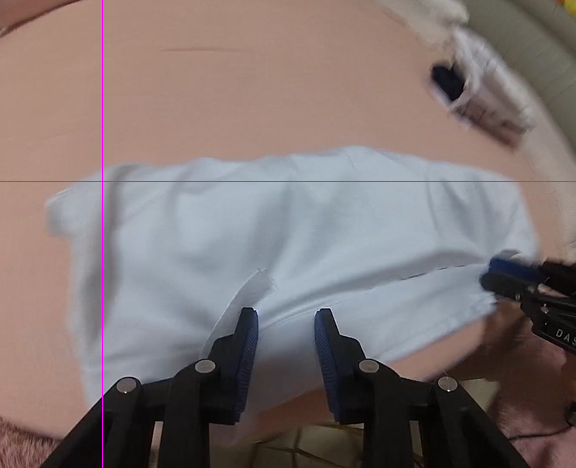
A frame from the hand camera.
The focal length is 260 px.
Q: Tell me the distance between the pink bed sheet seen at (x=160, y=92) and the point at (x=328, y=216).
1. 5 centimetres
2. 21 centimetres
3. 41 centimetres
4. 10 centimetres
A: 2. 21 centimetres
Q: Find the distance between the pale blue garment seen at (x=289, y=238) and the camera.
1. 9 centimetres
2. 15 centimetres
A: 2. 15 centimetres
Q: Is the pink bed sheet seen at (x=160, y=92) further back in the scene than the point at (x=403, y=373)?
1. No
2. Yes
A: 2. Yes
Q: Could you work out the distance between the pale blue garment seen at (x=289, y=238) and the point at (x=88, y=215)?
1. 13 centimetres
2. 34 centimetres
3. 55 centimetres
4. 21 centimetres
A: 1. 13 centimetres
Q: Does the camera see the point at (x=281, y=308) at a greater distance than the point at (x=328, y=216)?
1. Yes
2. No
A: 2. No
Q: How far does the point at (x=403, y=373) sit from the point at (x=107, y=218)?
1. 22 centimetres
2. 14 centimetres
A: 1. 22 centimetres
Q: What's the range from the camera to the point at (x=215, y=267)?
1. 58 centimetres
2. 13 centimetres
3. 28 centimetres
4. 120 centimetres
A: 2. 13 centimetres
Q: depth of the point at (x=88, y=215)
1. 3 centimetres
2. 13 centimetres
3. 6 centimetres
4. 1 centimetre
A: 2. 13 centimetres
